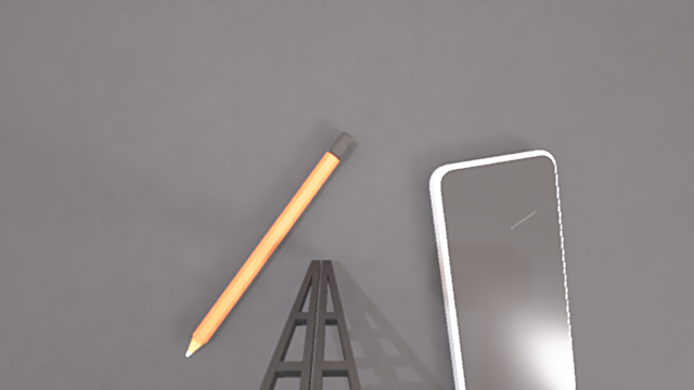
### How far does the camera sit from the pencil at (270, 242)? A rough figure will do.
Roughly 0.12 m.

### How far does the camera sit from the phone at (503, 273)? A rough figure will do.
Roughly 0.14 m.

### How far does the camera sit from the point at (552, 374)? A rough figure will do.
Roughly 0.15 m.

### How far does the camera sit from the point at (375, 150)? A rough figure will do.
Roughly 0.14 m.

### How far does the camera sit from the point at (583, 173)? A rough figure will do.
Roughly 0.16 m.

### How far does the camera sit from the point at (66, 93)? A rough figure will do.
Roughly 0.11 m.

